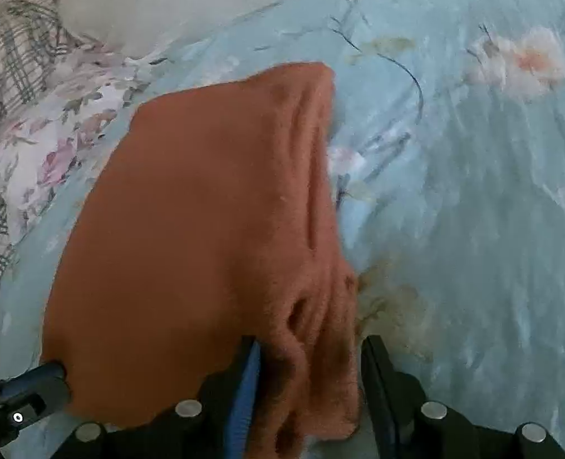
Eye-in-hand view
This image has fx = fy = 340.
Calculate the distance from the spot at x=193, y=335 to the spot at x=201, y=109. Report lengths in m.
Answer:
0.199 meters
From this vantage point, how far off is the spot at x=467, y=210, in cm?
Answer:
14.8 centimeters
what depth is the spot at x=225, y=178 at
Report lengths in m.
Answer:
0.192 meters
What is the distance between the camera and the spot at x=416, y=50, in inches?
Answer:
10.6 inches
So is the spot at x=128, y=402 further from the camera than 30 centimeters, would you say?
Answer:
no
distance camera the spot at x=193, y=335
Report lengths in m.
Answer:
0.144 meters
